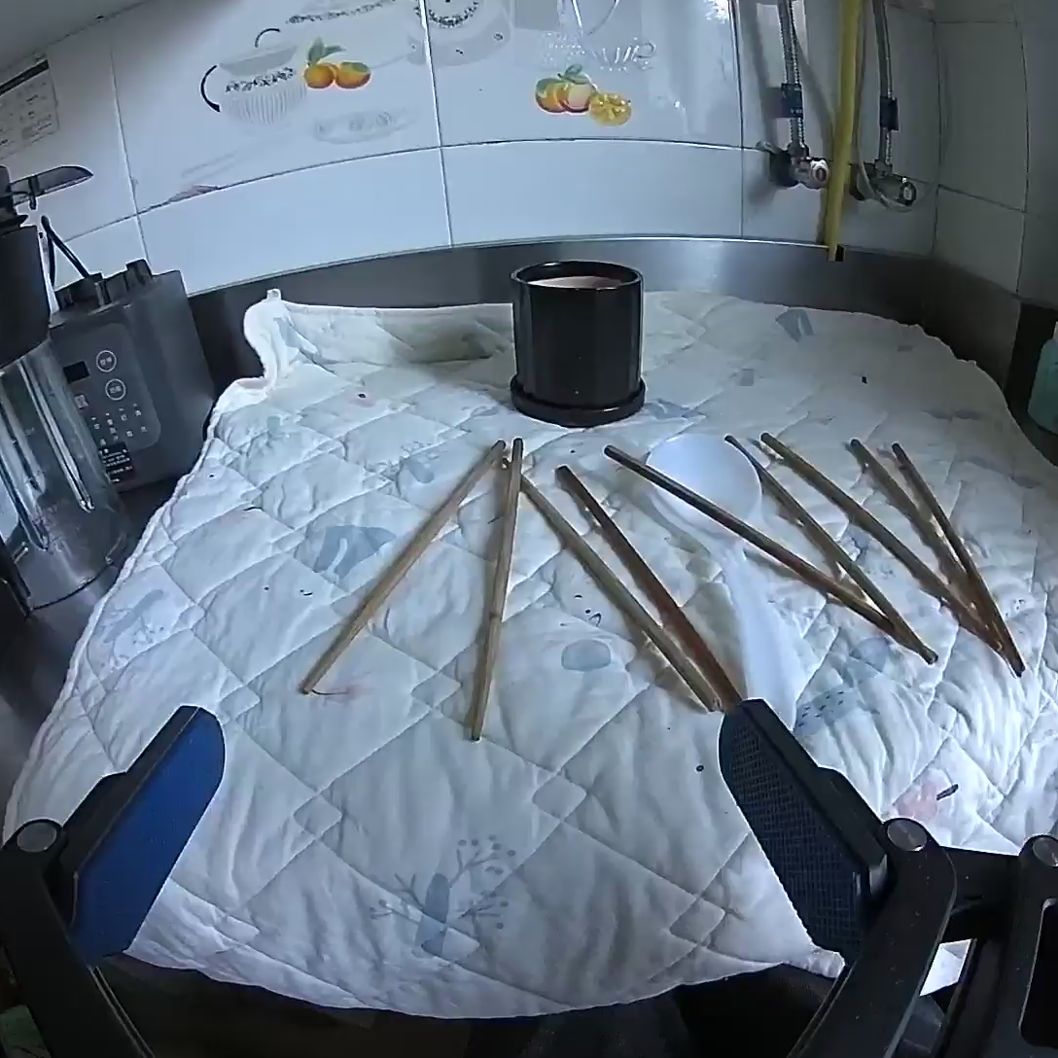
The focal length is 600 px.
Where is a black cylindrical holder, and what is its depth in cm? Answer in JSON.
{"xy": [573, 311], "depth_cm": 41.0}
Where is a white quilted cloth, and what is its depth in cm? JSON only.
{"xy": [368, 860], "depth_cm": 20.4}
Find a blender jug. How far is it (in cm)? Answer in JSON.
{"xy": [0, 434], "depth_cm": 30.1}
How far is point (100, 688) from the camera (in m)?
0.276
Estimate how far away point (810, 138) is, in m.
0.500
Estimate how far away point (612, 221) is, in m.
0.568
